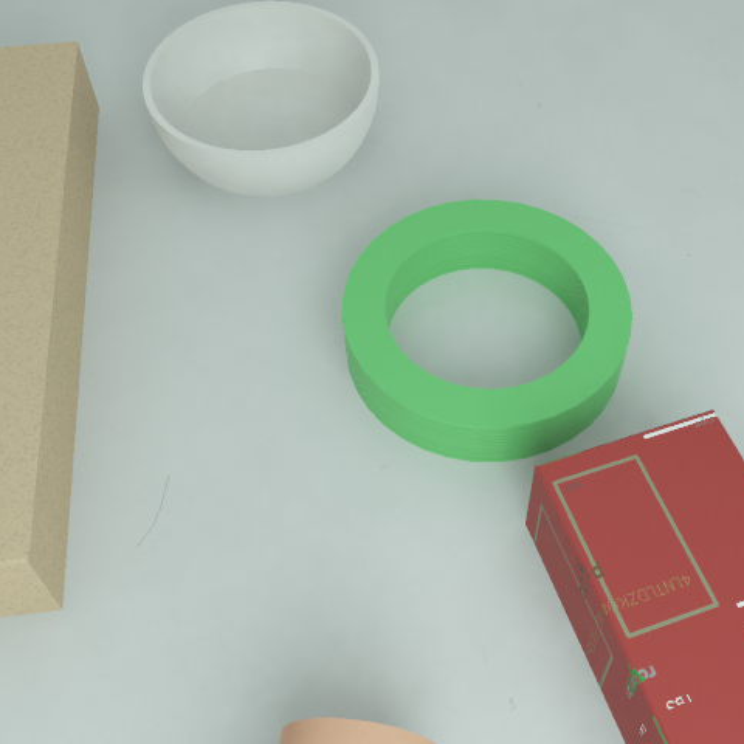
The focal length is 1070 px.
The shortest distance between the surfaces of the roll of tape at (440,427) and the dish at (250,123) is 4.8 centimetres.
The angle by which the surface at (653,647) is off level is 0 deg.
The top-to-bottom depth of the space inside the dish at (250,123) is 2.9 centimetres.
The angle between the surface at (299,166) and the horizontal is 81 deg.
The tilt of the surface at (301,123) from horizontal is 0 deg.
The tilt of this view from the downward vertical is 35 deg.
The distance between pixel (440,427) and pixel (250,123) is 19.2 centimetres.
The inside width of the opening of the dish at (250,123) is 9.4 centimetres.
